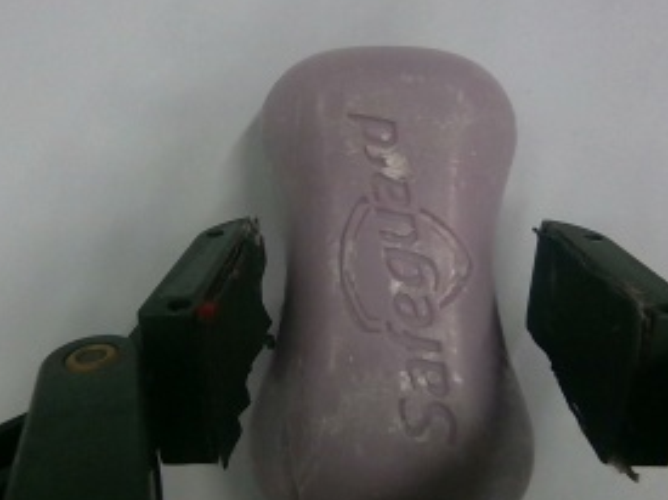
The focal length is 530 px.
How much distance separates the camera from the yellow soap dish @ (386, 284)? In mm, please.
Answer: I can't find the yellow soap dish in this picture.
depth of the lilac soap bar @ (387, 304)
In mm, please.
Answer: Somewhere near 87 mm.
Tell me the distance from the viewpoint to the surface at (319, 178). In mm, please.
Answer: 93 mm from the camera.
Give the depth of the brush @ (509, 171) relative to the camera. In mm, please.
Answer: This image doesn't seem to have a brush in it.
